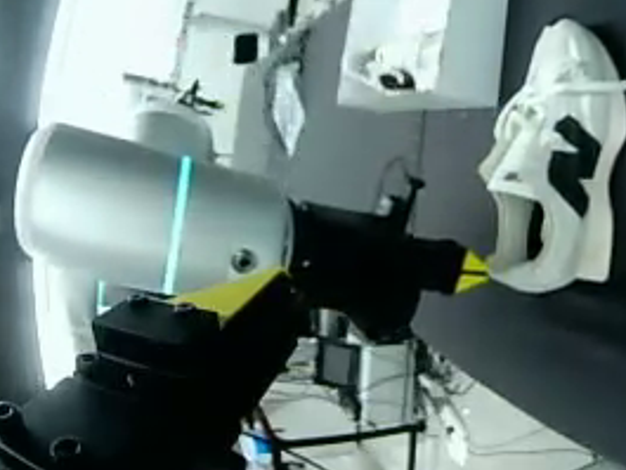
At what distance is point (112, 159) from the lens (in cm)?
31.1

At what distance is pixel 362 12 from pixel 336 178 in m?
0.435

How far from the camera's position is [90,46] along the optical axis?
4.419 metres

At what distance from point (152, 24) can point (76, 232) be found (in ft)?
16.044

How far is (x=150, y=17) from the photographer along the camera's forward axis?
14.758 ft

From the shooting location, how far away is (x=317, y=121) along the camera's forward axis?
141.3cm

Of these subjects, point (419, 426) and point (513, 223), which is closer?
point (513, 223)

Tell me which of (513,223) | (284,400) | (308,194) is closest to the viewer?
(513,223)

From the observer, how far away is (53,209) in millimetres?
287

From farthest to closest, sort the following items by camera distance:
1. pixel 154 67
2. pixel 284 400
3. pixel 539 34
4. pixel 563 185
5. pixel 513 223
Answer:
pixel 154 67 → pixel 284 400 → pixel 539 34 → pixel 513 223 → pixel 563 185

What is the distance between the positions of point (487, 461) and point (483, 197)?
1616 millimetres

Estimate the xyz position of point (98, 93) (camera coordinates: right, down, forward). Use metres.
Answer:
(-2.201, -1.202, 4.529)

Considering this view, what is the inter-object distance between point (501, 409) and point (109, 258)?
1.805 metres

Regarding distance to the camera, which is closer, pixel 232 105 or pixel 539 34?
pixel 539 34

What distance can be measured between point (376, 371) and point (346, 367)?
0.135m

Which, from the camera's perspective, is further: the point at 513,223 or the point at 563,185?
the point at 513,223

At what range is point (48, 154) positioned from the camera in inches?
11.50

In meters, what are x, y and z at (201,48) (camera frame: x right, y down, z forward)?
(-1.174, -1.736, 4.664)

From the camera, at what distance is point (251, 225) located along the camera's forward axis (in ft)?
1.092

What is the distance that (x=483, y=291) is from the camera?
2.157 ft

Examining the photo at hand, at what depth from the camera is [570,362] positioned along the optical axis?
1.641 feet

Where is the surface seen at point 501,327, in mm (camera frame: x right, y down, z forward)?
(237, 128, 620)

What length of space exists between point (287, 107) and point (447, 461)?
1.696m
